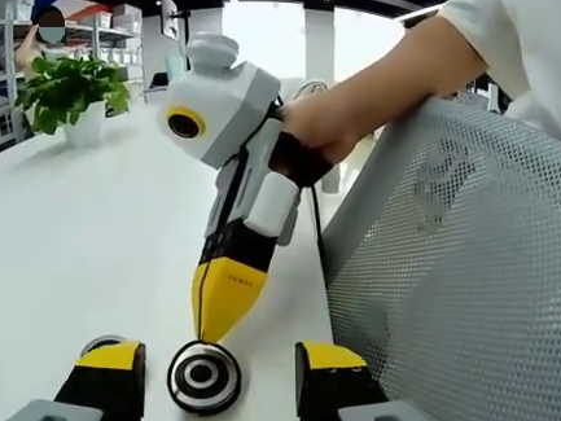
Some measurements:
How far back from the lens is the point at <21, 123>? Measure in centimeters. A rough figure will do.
150 centimeters
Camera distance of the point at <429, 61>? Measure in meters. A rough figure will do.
0.20 meters
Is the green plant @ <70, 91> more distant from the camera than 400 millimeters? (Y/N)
Y
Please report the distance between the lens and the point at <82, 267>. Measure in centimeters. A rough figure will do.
22 centimeters
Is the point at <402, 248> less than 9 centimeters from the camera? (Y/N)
N
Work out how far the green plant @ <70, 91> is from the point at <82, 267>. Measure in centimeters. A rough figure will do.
62 centimeters
